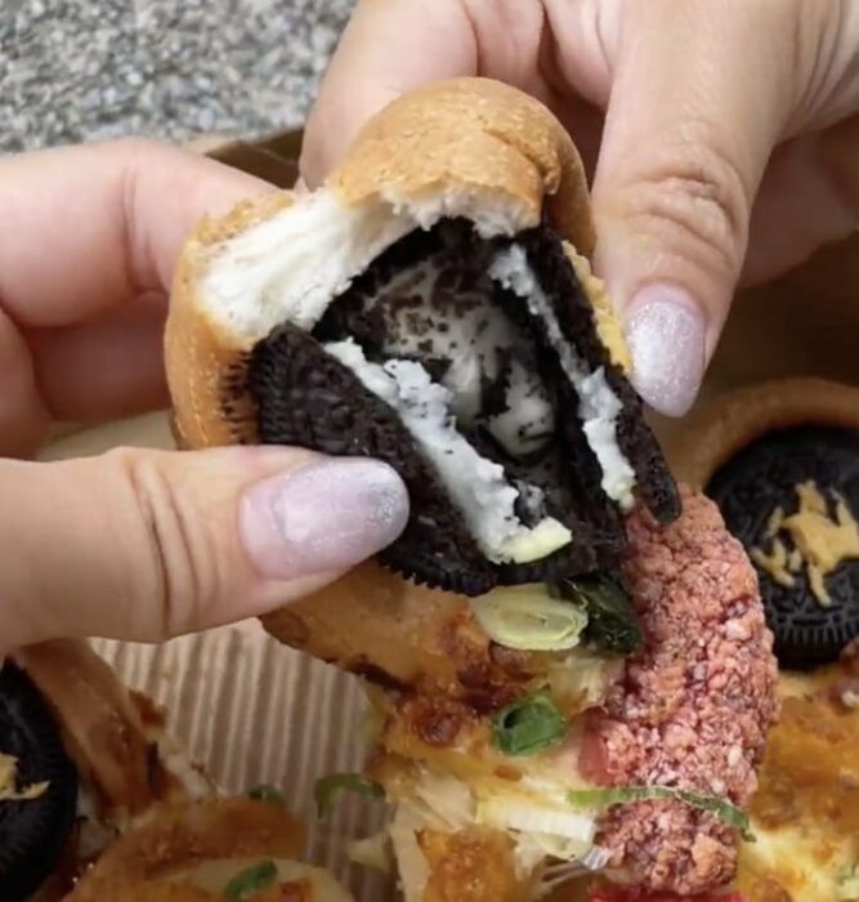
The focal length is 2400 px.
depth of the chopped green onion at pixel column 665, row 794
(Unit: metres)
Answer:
0.321m
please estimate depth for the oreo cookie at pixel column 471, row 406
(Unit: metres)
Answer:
0.294m
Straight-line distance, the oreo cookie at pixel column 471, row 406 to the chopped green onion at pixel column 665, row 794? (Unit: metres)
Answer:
0.064m
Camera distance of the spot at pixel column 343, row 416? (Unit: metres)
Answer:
0.287m
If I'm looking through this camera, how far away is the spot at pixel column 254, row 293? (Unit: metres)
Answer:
0.282m
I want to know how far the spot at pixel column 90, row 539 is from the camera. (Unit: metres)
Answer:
0.292m
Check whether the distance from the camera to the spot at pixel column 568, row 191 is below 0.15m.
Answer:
no
